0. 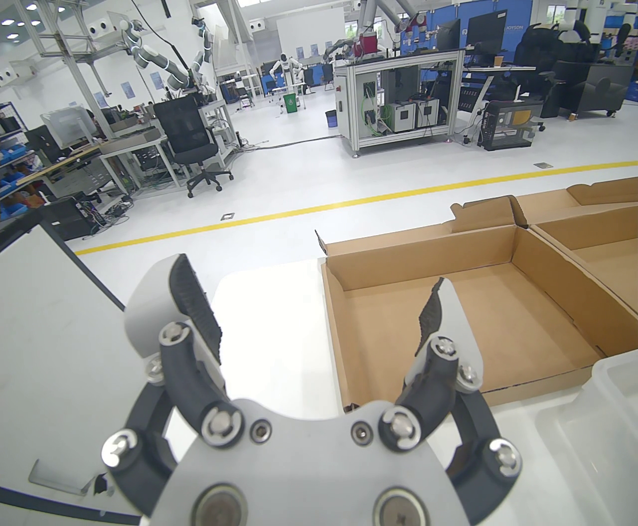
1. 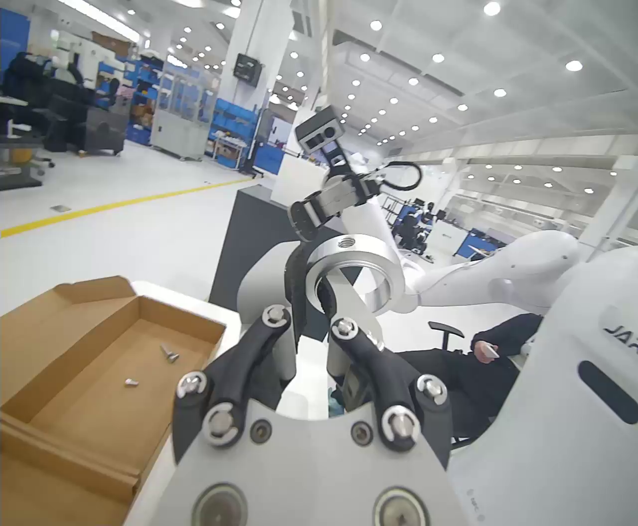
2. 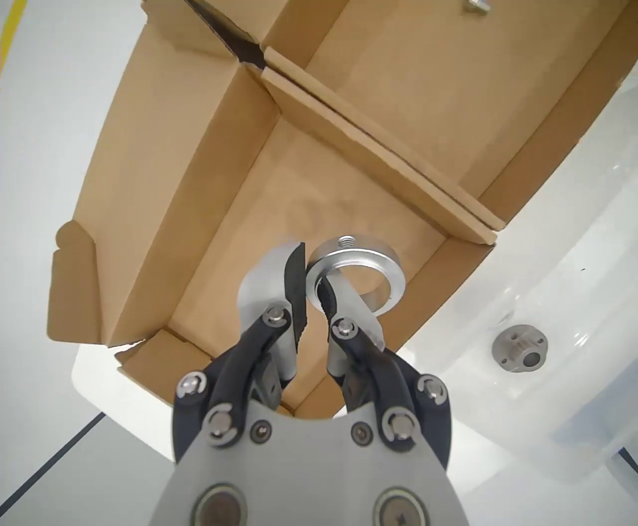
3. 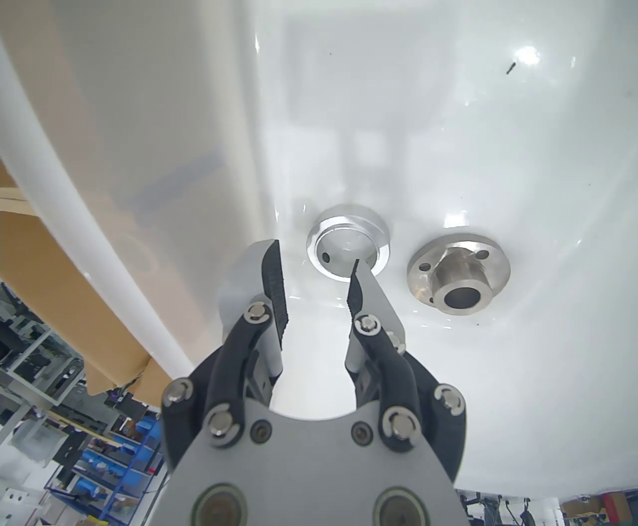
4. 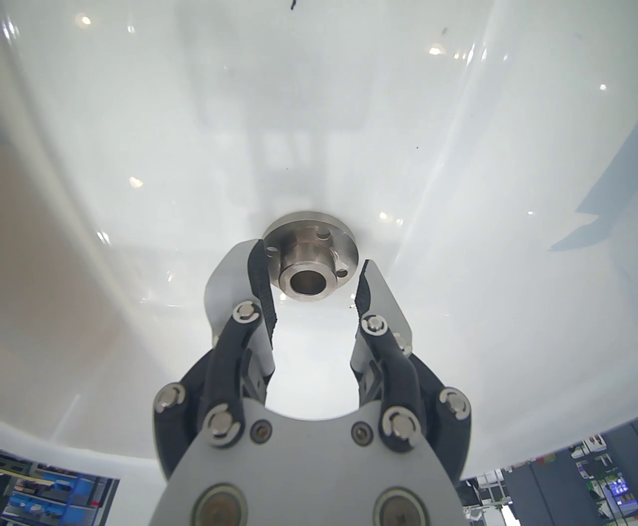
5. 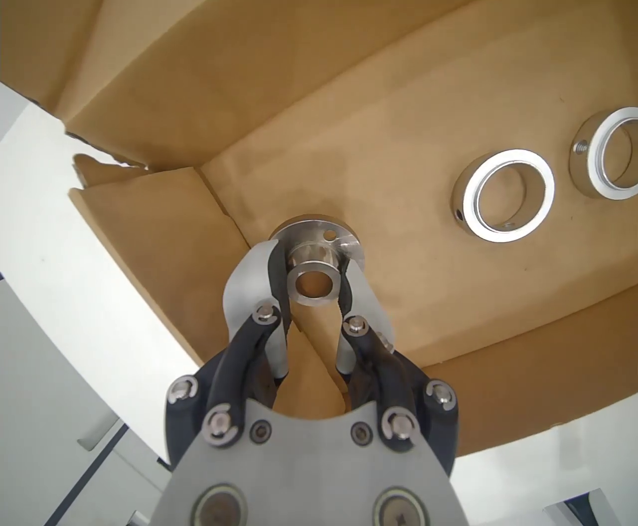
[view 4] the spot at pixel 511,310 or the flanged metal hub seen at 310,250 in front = flanged metal hub seen at 310,250
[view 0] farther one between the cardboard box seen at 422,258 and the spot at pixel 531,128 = spot at pixel 531,128
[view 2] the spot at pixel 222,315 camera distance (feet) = 1
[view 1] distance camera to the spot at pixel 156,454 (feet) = 1
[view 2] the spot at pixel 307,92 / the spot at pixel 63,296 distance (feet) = 1
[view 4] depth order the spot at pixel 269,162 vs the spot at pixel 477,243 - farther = spot at pixel 477,243
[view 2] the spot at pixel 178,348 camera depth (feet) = 1
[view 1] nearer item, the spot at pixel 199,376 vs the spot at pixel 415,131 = spot at pixel 199,376
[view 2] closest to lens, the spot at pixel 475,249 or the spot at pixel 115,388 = spot at pixel 475,249
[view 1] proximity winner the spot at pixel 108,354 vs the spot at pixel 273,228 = spot at pixel 108,354
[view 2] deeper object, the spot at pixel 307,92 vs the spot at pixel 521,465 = spot at pixel 521,465
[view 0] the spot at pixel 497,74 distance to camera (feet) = 7
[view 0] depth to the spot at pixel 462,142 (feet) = 9
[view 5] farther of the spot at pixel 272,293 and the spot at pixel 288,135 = spot at pixel 288,135
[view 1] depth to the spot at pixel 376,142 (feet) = 23
